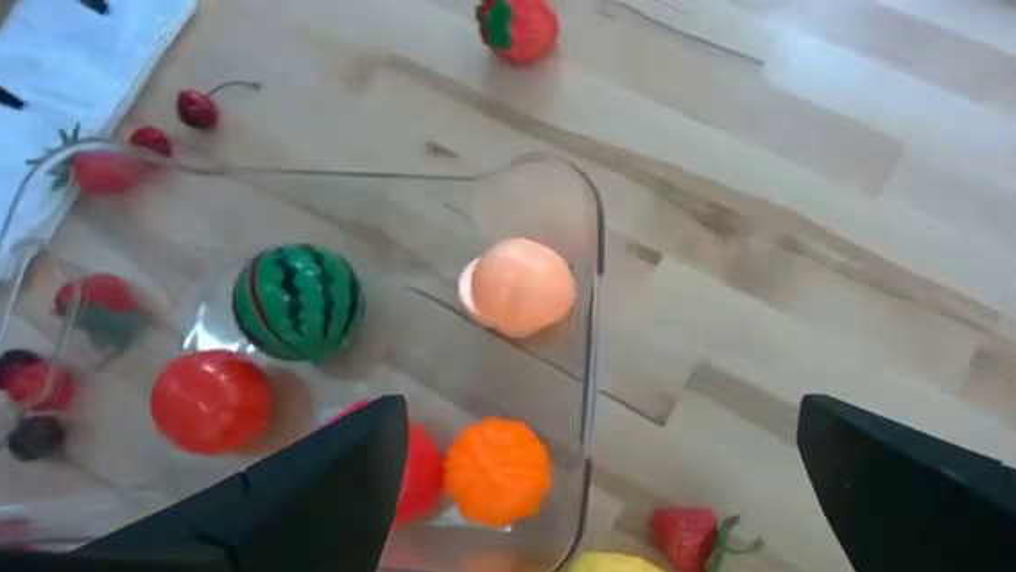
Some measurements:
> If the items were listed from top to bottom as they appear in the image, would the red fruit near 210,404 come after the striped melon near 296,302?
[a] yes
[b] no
[a]
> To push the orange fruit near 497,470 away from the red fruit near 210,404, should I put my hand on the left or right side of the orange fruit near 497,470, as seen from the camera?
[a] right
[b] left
[b]
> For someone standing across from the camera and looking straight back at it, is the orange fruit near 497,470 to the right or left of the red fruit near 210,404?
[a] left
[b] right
[a]
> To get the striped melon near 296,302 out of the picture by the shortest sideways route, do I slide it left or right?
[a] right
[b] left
[b]
